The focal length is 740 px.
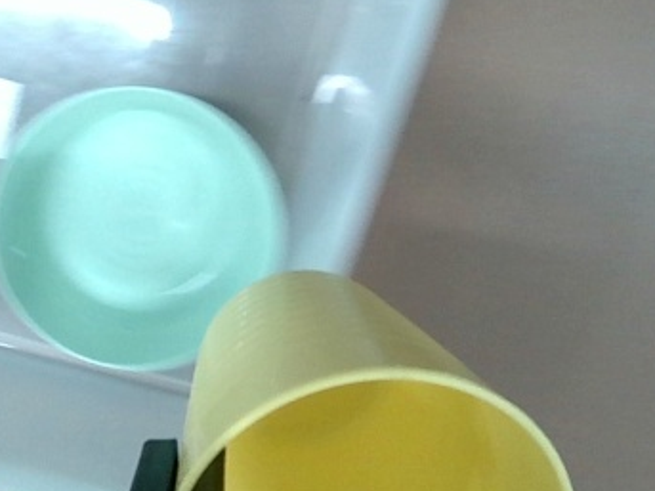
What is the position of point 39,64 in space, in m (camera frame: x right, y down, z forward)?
(-0.126, -0.079, 0.308)

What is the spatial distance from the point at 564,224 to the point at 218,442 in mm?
270

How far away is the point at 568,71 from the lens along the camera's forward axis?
1.138 feet

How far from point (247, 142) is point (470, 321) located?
138 mm

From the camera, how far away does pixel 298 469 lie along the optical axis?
217 millimetres

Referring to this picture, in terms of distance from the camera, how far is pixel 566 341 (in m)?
0.378

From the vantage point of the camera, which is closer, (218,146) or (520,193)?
(218,146)

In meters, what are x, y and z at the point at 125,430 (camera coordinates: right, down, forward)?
(-0.089, 0.081, 0.317)

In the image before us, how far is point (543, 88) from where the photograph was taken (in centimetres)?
34.7

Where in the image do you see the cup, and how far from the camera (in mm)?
[384,457], 213 mm

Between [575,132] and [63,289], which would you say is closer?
[63,289]

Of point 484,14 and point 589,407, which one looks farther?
point 589,407

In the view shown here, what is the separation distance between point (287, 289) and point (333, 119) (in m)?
0.154

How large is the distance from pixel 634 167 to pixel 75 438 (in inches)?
10.98

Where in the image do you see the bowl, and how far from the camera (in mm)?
(128, 224), 330 mm

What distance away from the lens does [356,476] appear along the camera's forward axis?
8.36 inches

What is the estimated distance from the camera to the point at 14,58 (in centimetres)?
30.6

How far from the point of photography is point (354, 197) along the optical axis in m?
0.256

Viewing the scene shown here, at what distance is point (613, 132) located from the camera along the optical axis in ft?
1.172
